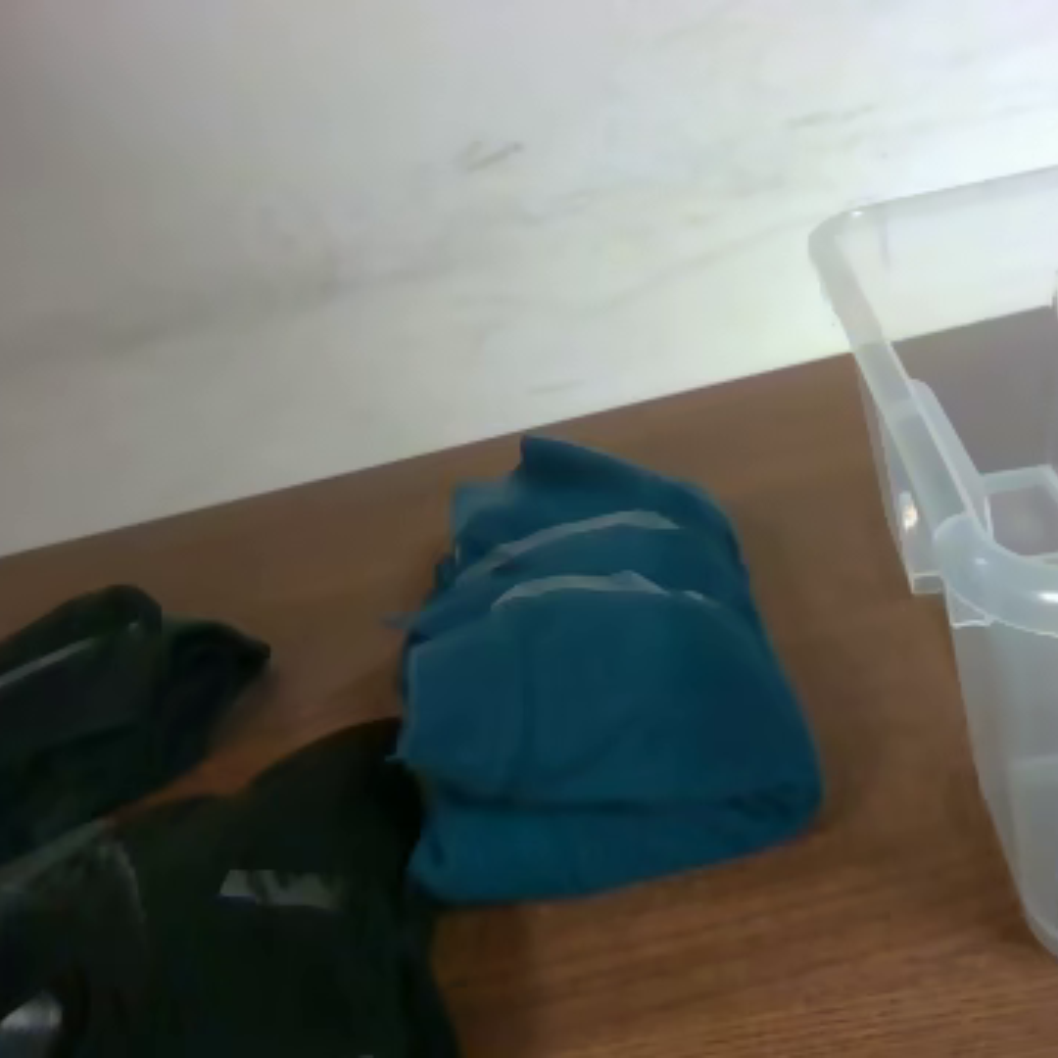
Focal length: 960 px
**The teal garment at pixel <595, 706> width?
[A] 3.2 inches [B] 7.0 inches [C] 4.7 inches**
C

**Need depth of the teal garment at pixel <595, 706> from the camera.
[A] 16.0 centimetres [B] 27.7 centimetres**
B

